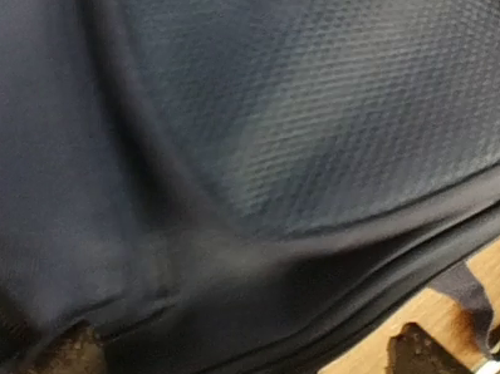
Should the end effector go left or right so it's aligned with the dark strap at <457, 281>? Right.
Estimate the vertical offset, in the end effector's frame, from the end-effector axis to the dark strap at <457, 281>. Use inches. Down: 3 inches.
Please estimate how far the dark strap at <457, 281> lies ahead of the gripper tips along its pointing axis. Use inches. ~3 inches.
